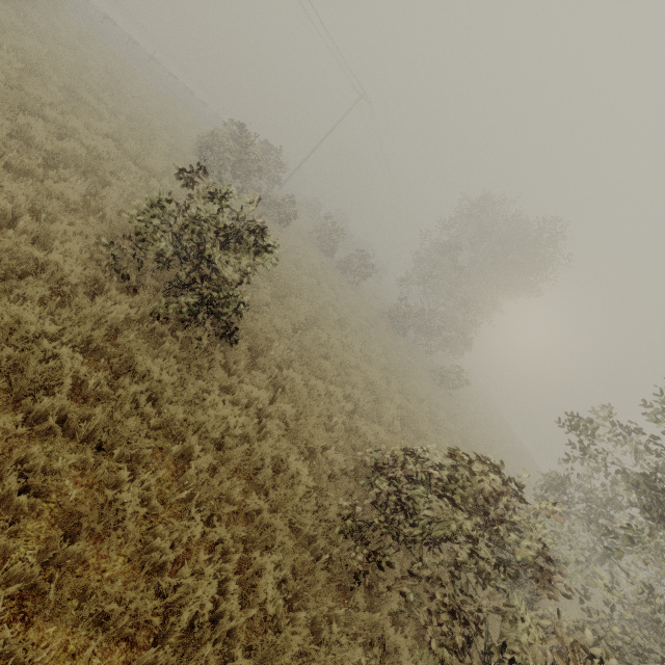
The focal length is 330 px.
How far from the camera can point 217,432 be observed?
509 cm

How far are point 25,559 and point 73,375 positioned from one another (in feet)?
6.94

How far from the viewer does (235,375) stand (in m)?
6.61

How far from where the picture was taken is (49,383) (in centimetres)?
391

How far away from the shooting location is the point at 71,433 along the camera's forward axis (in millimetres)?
3877

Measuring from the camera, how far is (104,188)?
8430 millimetres

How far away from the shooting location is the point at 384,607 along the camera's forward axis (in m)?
5.32

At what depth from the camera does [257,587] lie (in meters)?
4.00

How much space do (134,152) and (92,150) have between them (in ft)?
6.48

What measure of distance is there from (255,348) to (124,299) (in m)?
2.97

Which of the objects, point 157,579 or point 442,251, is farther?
point 442,251

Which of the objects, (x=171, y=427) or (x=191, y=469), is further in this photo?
(x=171, y=427)

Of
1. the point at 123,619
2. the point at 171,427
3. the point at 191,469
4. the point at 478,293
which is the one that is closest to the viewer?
the point at 123,619

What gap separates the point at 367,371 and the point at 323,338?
2.23 meters

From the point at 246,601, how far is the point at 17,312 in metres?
4.37

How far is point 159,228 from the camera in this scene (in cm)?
555

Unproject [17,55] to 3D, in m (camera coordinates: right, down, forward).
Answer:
(-8.83, -7.76, 9.31)

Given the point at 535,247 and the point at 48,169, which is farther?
the point at 535,247

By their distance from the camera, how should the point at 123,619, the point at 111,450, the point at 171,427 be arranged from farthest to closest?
1. the point at 171,427
2. the point at 111,450
3. the point at 123,619

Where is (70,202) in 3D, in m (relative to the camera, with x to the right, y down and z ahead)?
(-5.16, -2.57, 6.54)

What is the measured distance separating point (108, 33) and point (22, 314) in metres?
31.7

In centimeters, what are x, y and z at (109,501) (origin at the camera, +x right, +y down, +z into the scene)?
(-252, 191, 376)
